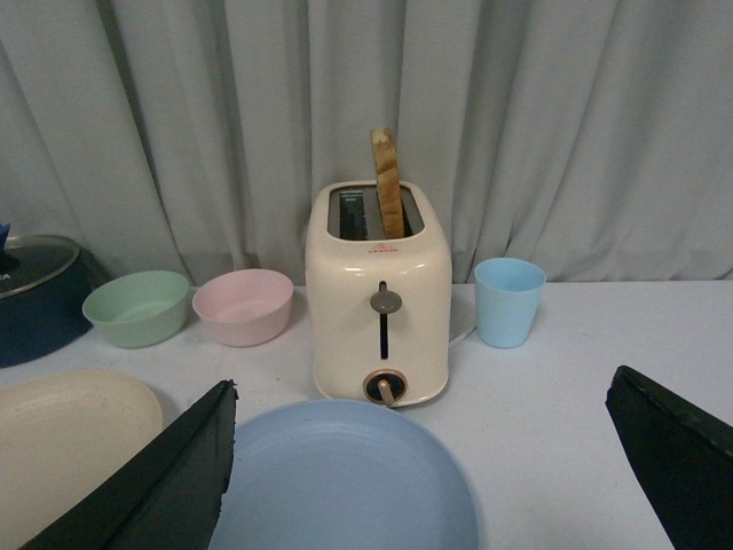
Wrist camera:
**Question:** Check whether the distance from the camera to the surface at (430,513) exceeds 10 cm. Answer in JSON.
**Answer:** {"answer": true}

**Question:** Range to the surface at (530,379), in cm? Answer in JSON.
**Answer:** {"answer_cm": 47.4}

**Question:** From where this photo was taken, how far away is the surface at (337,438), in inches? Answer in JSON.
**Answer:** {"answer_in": 15.8}

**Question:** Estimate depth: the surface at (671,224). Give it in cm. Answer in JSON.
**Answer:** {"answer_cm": 57.2}

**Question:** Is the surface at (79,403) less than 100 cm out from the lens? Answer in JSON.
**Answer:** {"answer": true}

